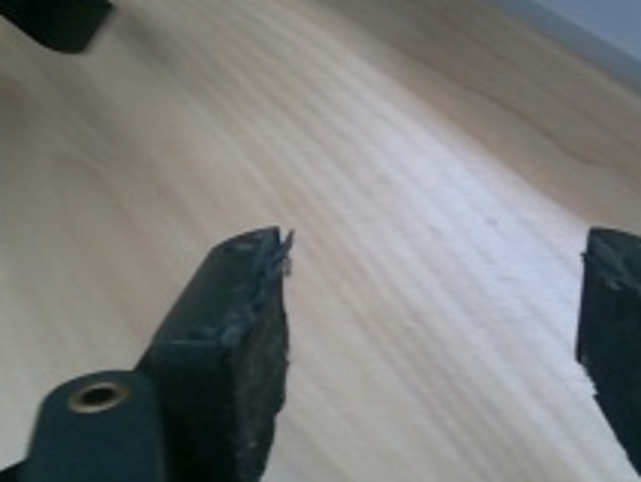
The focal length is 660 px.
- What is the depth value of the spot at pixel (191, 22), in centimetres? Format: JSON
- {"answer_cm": 27.3}
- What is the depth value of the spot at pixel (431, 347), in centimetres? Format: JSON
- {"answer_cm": 17.8}
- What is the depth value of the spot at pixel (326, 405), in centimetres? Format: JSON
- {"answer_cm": 18.1}
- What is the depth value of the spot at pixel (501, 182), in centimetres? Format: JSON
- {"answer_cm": 19.4}
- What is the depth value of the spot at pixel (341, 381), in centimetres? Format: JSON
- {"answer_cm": 18.2}
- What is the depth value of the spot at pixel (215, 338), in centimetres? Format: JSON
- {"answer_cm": 7.4}
